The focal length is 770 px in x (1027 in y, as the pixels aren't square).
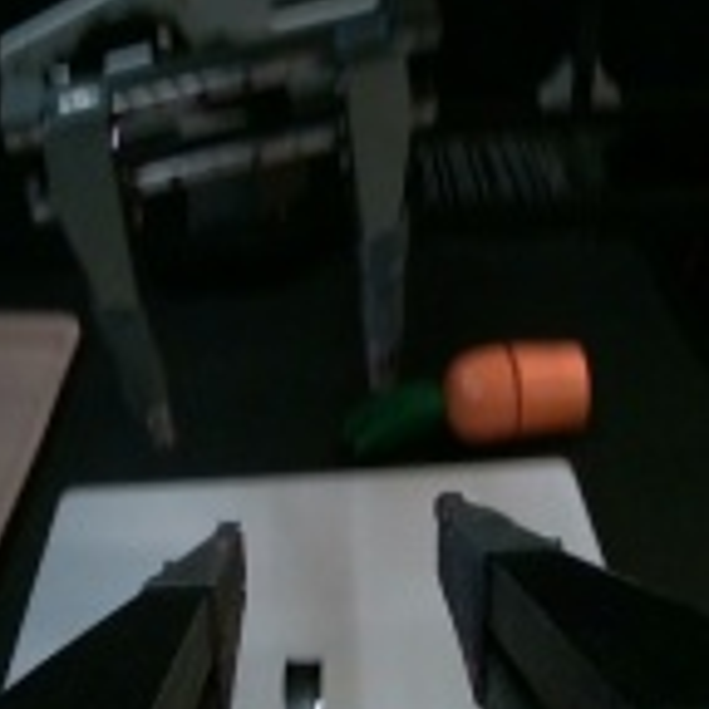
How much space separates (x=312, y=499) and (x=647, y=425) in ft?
0.62

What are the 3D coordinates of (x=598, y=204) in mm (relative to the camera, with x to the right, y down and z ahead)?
(187, -86, 603)

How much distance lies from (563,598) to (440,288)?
445mm

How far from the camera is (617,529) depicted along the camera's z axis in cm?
36.5

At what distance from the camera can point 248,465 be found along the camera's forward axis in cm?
40.4

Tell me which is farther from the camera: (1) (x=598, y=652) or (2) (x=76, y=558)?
(2) (x=76, y=558)

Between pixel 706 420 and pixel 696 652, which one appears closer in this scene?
pixel 696 652

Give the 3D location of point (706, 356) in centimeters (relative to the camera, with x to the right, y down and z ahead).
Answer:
(21.5, 0.2, 47.6)

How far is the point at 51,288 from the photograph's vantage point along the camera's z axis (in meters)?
0.55

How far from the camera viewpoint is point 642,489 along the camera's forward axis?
384 millimetres

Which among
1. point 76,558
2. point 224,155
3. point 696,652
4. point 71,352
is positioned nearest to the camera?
point 696,652

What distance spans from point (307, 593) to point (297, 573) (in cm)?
1.0

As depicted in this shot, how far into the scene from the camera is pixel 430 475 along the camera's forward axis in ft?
1.29

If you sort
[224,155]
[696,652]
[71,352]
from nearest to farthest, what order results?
[696,652] → [224,155] → [71,352]

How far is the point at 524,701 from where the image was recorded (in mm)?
116

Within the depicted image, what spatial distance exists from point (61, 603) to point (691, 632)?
0.981ft

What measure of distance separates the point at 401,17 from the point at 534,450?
23.8cm

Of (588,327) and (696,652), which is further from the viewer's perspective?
(588,327)

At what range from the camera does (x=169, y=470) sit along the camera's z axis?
40.1 centimetres

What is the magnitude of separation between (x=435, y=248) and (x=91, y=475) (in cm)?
28.8

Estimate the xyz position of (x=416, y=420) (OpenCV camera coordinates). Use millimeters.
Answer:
(33, 28, 423)

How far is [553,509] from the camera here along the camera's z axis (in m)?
0.37

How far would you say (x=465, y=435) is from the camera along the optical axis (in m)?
0.42
